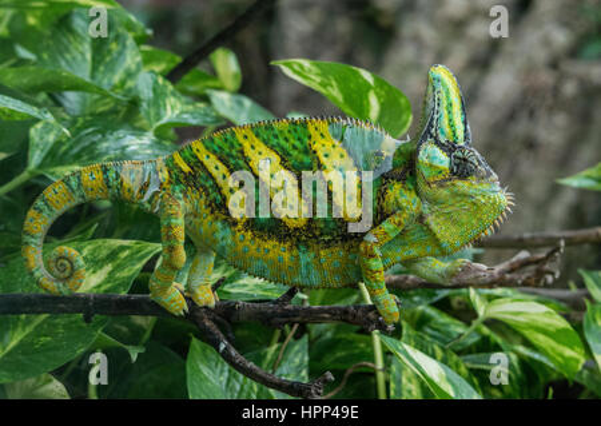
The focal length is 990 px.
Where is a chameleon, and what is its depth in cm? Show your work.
Position in the image: (290, 234)
Opposite edges: (26, 234), (498, 182)
Apparent size = sqrt((498 - 26)**2 + (234 - 182)**2) = 475 px
Actual size ~ 30.1 cm
Depth = focal length * actual size / apparent size = 990 * 30.1 / 475 = 62.7 cm
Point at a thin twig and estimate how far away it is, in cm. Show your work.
Position in the image: (493, 274)
Opposite edges: (387, 286), (557, 266)
Apparent size = sqrt((557 - 387)**2 + (286 - 266)**2) = 171 px
Actual size ~ 11.4 cm
Depth = focal length * actual size / apparent size = 990 * 11.4 / 171 = 66.0 cm
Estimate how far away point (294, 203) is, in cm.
62.4
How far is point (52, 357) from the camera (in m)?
0.696
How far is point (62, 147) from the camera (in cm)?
78.3
